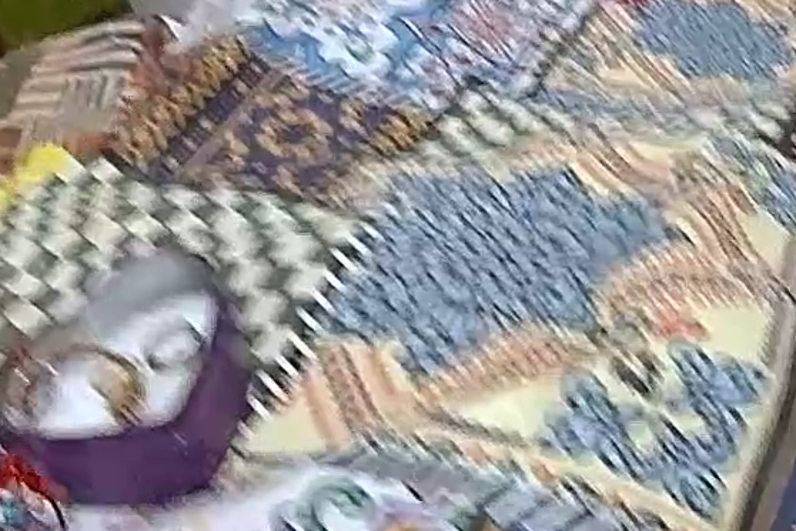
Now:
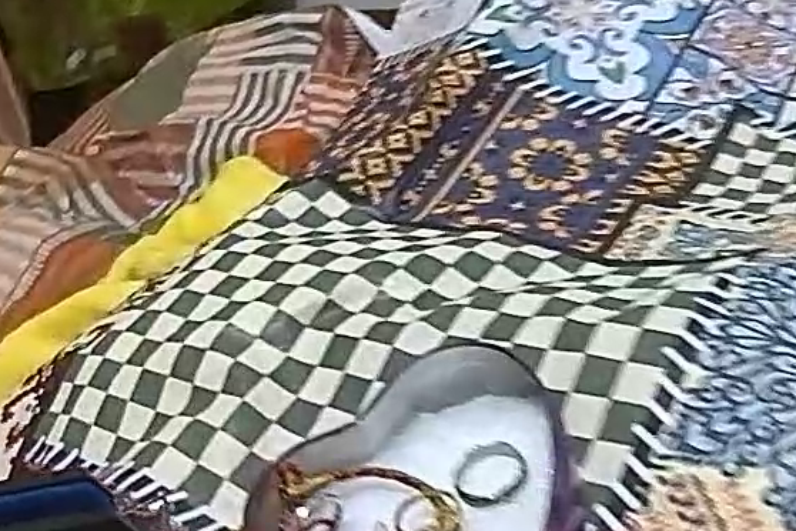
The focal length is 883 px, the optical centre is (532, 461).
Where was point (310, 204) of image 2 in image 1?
[86, 172]
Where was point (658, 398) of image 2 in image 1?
[321, 290]
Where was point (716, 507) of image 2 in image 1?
[355, 367]
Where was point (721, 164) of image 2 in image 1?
[445, 126]
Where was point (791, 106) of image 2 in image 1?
[520, 77]
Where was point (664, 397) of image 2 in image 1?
[326, 289]
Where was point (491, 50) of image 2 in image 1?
[252, 37]
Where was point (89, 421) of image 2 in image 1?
out of view
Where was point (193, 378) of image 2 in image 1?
out of view
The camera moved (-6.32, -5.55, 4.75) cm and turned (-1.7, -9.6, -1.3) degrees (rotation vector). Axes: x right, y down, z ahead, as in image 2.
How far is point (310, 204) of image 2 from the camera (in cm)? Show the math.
In image 1: (86, 172)
Lens distortion: too large to triangulate
Estimated depth: about 42.0 cm
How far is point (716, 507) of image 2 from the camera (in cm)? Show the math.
In image 1: (355, 367)
Lens distortion: small
Without the rotation = (355, 367) rotated by (1.7, 9.6, 1.3) degrees = (507, 340)
Parallax in x = 507 - 716 = -209 px
Pixels from centre = 507 - 532 = -25 px
Depth = (focal length * move right - pixels from centre * move ahead) / parallax = (883 * (-6.32) - (-25) * 4.75) / (-209) = (-5580.56 - (-118.75)) / (-209) = -5461.81 / (-209) = 26.1 cm
